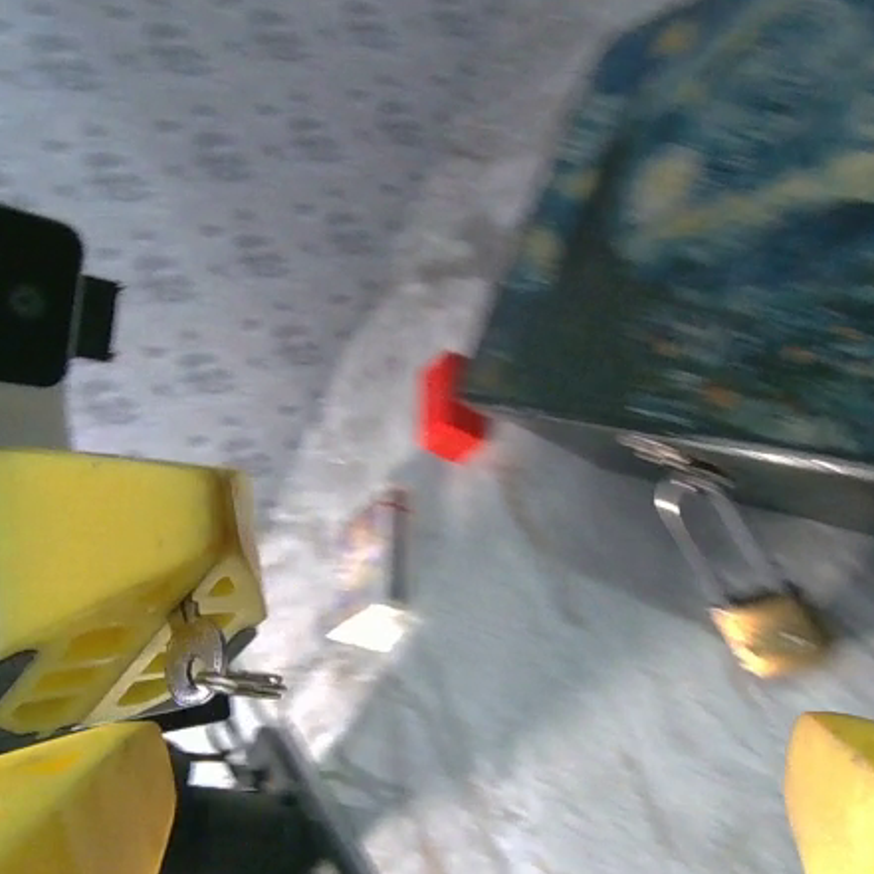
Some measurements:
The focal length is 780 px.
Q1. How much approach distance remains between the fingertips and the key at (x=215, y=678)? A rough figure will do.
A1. 4 centimeters

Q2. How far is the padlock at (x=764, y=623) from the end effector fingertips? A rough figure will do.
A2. 18 centimeters

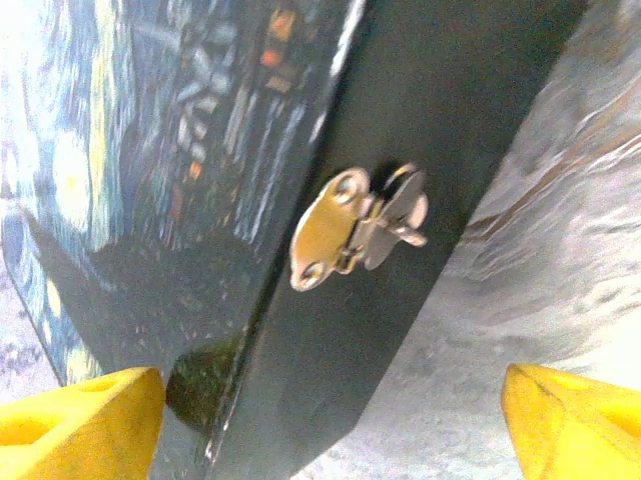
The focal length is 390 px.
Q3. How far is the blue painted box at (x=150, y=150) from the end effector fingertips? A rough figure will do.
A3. 7 centimeters

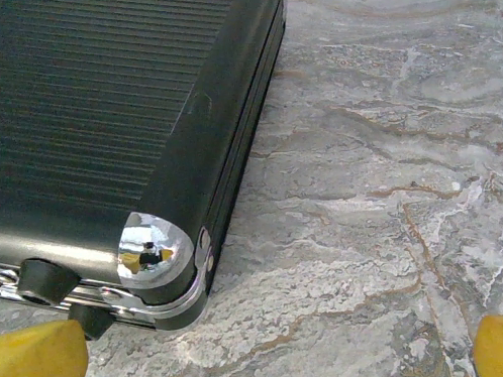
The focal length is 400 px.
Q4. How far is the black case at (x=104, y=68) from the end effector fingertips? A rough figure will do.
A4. 11 centimeters

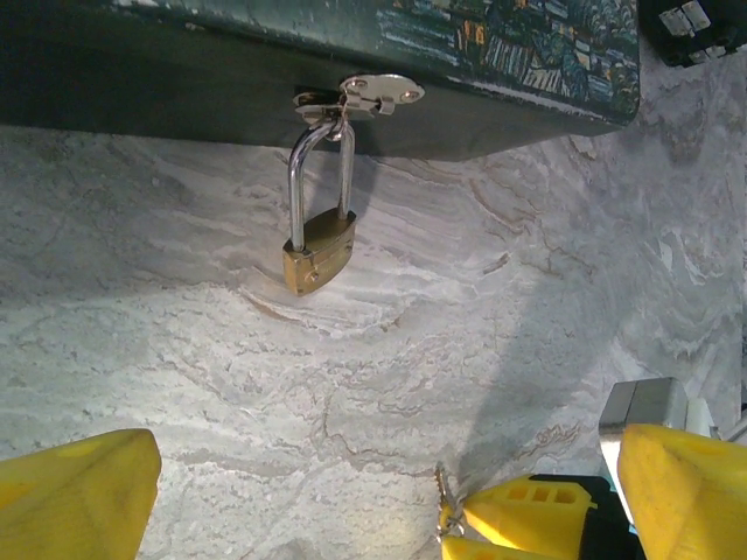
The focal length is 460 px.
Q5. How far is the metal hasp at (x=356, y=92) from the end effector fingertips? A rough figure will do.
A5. 8 centimeters

